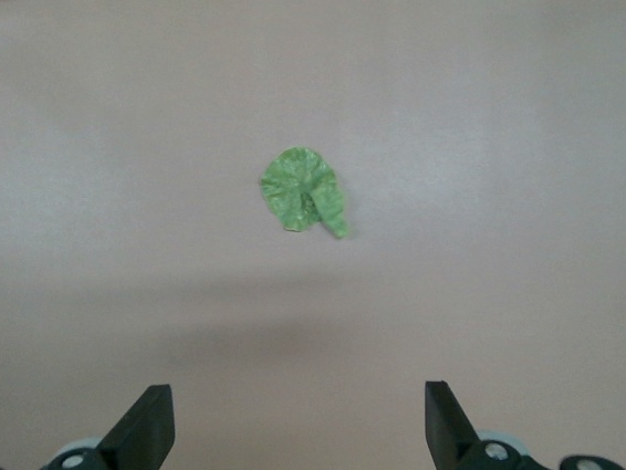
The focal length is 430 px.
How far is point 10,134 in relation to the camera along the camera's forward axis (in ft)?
2.124

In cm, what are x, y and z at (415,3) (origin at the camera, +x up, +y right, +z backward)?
(32.4, 14.4, -58.9)

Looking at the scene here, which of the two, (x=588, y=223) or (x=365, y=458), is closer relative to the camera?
(x=588, y=223)

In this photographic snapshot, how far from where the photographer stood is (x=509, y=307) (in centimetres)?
59.8

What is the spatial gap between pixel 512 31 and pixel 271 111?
0.355m

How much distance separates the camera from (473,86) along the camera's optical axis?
1.929ft

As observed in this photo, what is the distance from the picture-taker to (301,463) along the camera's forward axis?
634 millimetres

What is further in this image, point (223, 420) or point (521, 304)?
point (223, 420)

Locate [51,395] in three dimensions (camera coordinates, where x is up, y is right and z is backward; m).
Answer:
(-0.244, -0.398, -0.662)

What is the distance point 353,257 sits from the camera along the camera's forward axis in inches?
24.16

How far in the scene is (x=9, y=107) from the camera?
2.119 ft

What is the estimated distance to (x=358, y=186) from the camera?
0.608 m

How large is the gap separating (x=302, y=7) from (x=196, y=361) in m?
0.535

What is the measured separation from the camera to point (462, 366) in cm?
60.8

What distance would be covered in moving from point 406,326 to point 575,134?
0.360 metres

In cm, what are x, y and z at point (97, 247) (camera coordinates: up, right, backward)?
(-1.8, -31.9, -64.5)

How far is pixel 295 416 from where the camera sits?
63.2 cm

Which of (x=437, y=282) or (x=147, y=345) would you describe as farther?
(x=147, y=345)

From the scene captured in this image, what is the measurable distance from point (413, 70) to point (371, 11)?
0.102 meters

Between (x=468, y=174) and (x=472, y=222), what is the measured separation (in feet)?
0.226

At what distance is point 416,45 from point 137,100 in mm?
408
